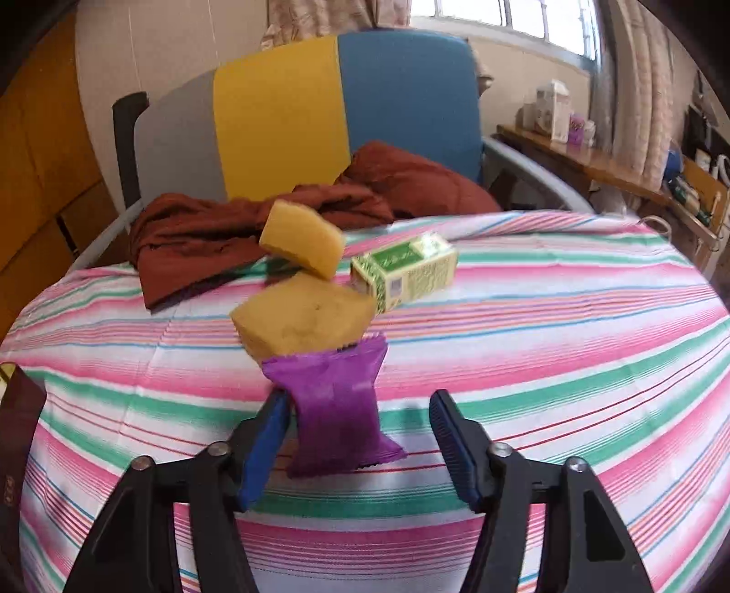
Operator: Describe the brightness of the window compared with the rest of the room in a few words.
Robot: Much brighter, nearly washed out
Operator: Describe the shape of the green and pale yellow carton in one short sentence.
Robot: It is a rectangular box.
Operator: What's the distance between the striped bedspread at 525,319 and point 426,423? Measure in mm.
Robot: roughly 105 mm
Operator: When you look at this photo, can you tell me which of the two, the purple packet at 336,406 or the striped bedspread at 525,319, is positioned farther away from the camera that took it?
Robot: the striped bedspread
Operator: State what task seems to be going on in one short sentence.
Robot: A gripper seems to be about to pick up a purple packet.
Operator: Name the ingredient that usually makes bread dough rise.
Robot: Yeast
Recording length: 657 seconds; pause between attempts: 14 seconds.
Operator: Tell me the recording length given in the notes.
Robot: The recording length is 657 seconds.
